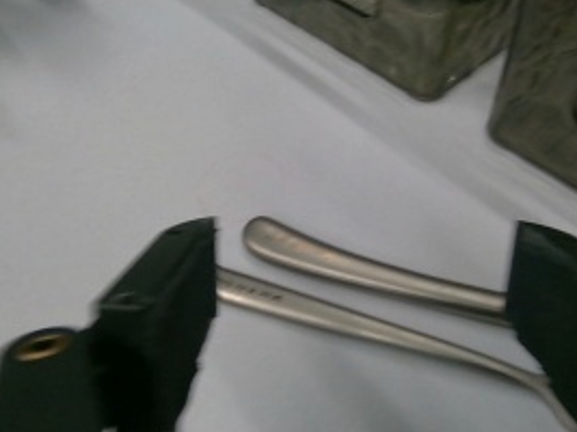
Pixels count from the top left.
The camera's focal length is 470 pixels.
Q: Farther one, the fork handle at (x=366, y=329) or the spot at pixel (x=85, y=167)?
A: spot at pixel (x=85, y=167)
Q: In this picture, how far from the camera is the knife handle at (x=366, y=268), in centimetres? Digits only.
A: 17.5
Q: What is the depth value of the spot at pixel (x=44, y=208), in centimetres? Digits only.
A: 22.3
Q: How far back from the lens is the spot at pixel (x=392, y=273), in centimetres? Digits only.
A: 17.2
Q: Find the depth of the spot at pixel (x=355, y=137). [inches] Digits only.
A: 8.6
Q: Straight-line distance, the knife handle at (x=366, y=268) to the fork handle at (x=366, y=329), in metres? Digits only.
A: 0.023
